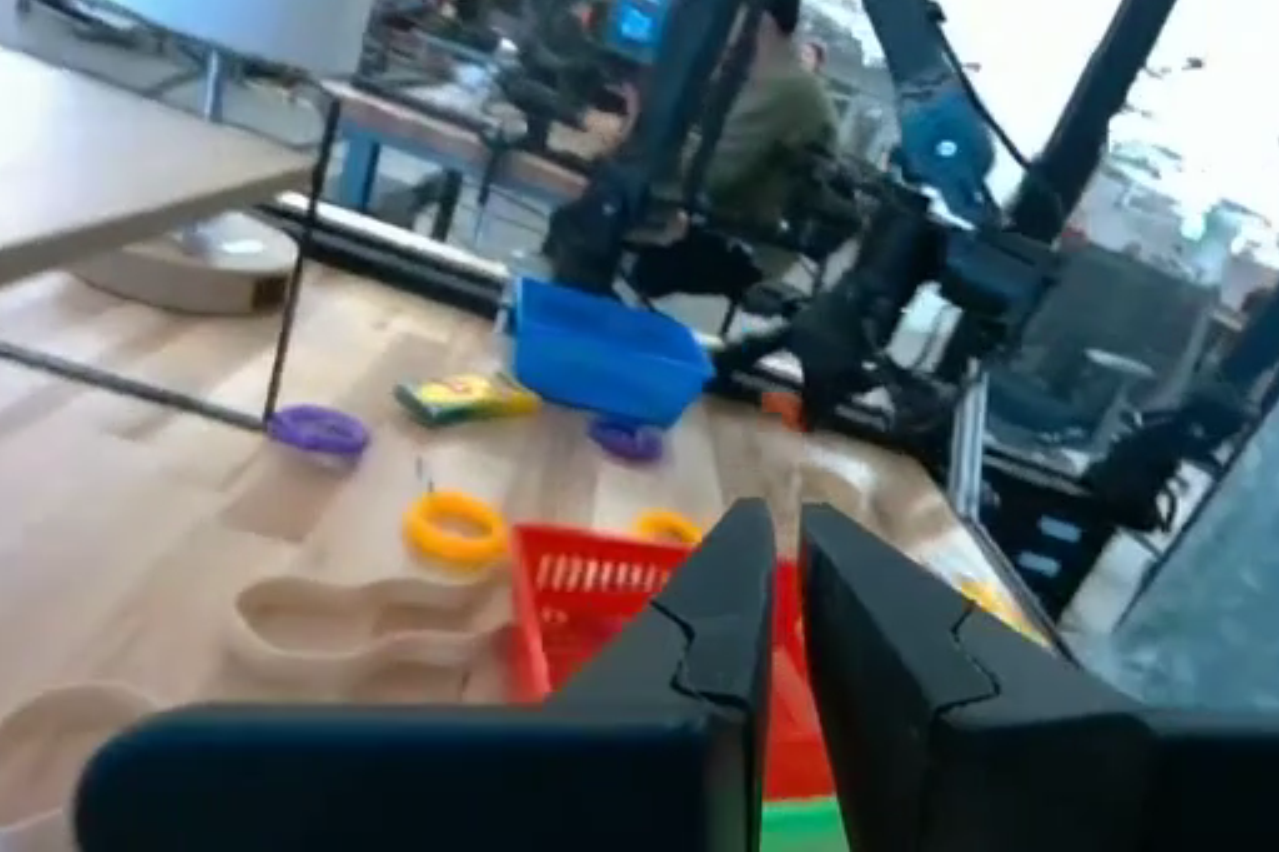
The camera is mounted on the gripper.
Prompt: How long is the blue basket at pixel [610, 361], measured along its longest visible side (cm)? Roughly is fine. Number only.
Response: 14

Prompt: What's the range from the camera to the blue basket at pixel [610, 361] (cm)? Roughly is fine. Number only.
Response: 60

